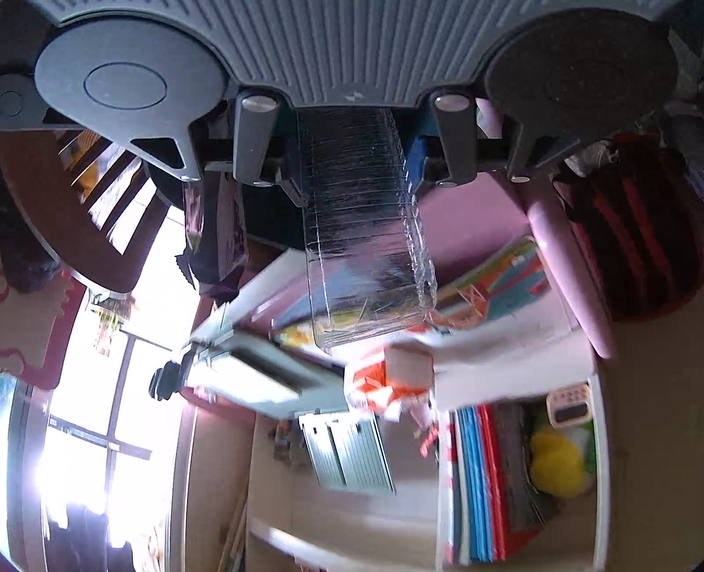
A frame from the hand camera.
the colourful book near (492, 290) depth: 31.2 centimeters
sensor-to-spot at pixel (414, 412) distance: 71.6 centimeters
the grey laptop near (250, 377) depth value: 62.1 centimeters
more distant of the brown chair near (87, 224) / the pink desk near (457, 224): the brown chair
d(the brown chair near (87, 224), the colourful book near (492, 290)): 51.8 centimeters
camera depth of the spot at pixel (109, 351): 211.1 centimeters
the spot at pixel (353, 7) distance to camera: 3.7 centimeters
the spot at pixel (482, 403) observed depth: 51.4 centimeters
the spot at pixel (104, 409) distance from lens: 191.7 centimeters
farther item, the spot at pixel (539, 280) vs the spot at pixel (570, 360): the spot at pixel (570, 360)
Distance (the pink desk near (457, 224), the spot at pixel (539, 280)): 11.7 centimeters
